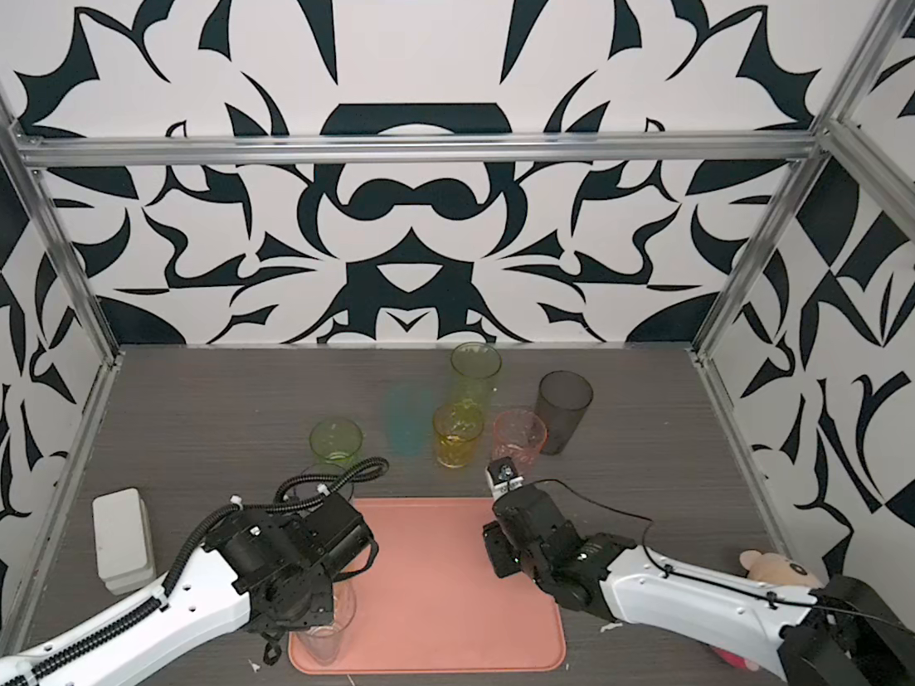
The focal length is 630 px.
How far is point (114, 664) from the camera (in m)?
0.44
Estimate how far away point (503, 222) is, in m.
1.09
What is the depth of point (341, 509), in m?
0.61
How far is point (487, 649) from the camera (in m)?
0.86
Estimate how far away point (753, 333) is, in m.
1.14
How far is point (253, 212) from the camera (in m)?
1.06
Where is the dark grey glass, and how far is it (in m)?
(565, 396), 0.992 m
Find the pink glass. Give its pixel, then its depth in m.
(522, 433), 1.050 m
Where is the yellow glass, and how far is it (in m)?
(463, 422), 1.052 m
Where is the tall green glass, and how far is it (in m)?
(474, 364), 1.046 m
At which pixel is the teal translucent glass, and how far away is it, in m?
(409, 403), 1.050 m
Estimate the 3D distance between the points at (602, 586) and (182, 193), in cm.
86.0
